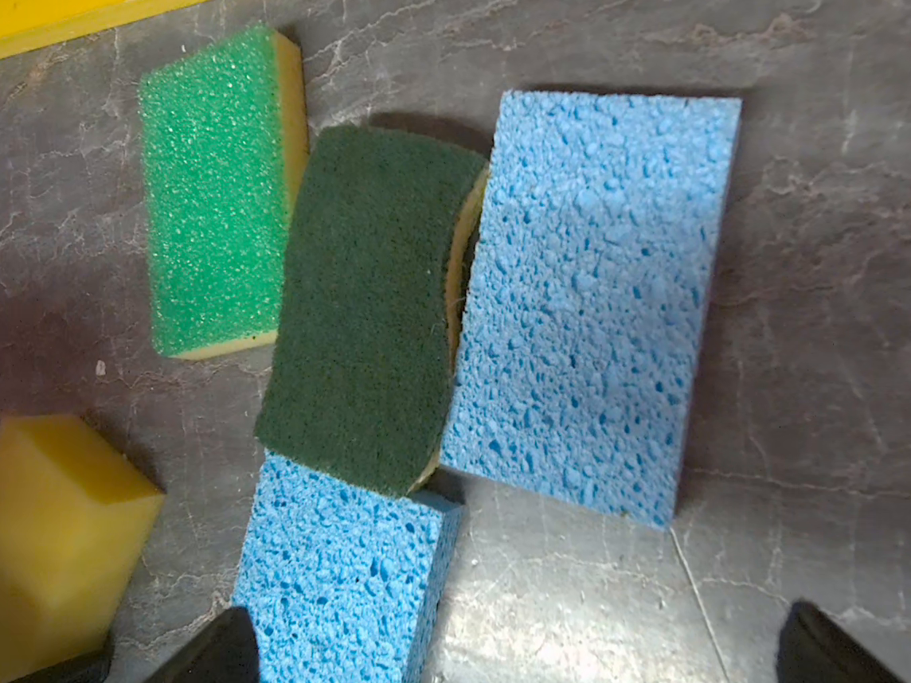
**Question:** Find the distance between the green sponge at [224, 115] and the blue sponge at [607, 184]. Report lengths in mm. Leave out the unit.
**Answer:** 155

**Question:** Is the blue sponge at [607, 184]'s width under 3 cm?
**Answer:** no

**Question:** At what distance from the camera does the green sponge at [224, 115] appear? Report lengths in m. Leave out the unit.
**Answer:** 0.213

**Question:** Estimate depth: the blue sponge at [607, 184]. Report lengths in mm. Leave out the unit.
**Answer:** 166

